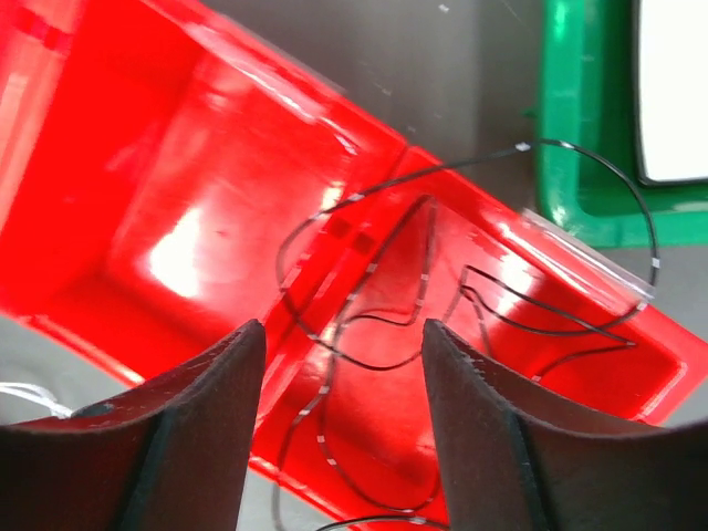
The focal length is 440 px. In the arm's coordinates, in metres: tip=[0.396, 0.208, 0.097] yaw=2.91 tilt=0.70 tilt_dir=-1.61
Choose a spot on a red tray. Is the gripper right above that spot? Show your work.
Red tray: pixel (168, 148)
Where the gripper would land: (366, 282)
Offset right in the picture: about -0.102 m
Offset up in the picture: about 0.065 m
Picture right, in the arm's axes = (cos(yaw), sin(yaw)) = (cos(2.91), sin(2.91)) = (-0.973, 0.230)
Picture up, in the arm's axes = (-sin(yaw), cos(yaw)) = (-0.230, -0.973)
Move = offset right * picture right + offset up * picture up = -0.102 * (-0.973, 0.230) + 0.065 * (-0.230, -0.973) = (0.084, -0.087) m
New position = tip + move = (0.396, 0.208) + (0.084, -0.087) = (0.480, 0.121) m
Distance to move = sqrt(0.084^2 + (-0.087)^2) = 0.121 m
Lined up (within 0.02 m)? 0.121 >= 0.02, so no
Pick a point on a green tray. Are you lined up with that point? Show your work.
Green tray: pixel (573, 91)
Where the gripper would land: (366, 282)
Offset right in the picture: about 0.071 m
Offset up in the picture: about 0.078 m
Picture right, in the arm's axes = (cos(yaw), sin(yaw)) = (cos(2.91), sin(2.91)) = (-0.973, 0.230)
Picture up, in the arm's axes = (-sin(yaw), cos(yaw)) = (-0.230, -0.973)
Move = offset right * picture right + offset up * picture up = 0.071 * (-0.973, 0.230) + 0.078 * (-0.230, -0.973) = (-0.087, -0.060) m
New position = tip + move = (0.396, 0.208) + (-0.087, -0.060) = (0.309, 0.148) m
Distance to move = sqrt((-0.087)^2 + (-0.060)^2) = 0.106 m
Lined up (within 0.02 m)? 0.106 >= 0.02, so no
